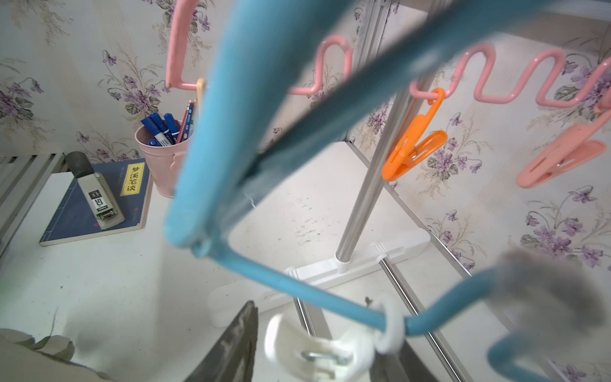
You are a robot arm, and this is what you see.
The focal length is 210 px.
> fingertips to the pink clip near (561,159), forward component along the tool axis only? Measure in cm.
Around 11.4 cm forward.
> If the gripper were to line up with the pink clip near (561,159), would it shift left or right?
The pink clip near (561,159)? right.
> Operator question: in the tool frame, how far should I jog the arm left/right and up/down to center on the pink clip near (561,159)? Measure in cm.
Shift 21.6 cm right and 2.7 cm up.
